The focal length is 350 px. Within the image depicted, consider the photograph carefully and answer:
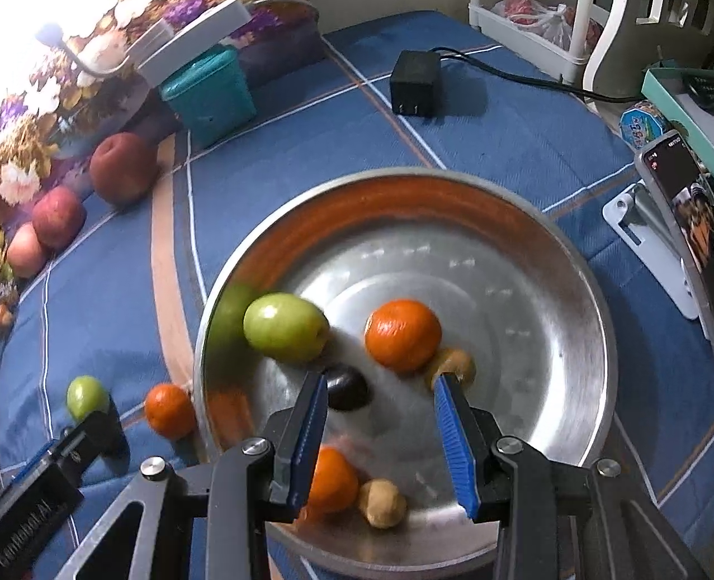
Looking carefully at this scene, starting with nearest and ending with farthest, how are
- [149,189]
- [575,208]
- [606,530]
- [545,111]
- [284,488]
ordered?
[606,530] → [284,488] → [575,208] → [545,111] → [149,189]

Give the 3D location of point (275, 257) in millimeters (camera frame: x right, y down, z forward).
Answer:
(-52, -21, 215)

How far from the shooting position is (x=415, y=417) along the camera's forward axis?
0.589 feet

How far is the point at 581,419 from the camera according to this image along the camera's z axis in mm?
140

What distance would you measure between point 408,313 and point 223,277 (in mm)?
114

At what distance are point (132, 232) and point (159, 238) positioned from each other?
4.7 cm

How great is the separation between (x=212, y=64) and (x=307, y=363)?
27.5 cm

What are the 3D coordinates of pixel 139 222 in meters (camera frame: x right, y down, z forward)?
(-0.214, -0.066, 0.283)

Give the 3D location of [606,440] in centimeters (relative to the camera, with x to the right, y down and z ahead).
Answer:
(14.5, 8.9, 14.7)

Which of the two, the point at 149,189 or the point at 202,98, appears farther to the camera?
the point at 149,189

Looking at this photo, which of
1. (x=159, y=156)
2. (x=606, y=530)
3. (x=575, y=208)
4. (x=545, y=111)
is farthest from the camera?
(x=159, y=156)

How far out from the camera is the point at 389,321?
170 millimetres

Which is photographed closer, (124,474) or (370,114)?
(124,474)

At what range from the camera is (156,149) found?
34.0 centimetres

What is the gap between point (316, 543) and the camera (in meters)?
0.133

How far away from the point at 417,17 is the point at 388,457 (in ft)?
1.752

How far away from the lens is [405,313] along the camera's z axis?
0.558 feet

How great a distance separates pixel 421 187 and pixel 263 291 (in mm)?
121

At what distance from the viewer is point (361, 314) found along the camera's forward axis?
0.688ft

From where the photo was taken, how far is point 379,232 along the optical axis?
224 millimetres

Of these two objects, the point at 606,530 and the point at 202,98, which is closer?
the point at 606,530

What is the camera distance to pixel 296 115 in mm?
302

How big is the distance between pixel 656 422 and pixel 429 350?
16.2 centimetres
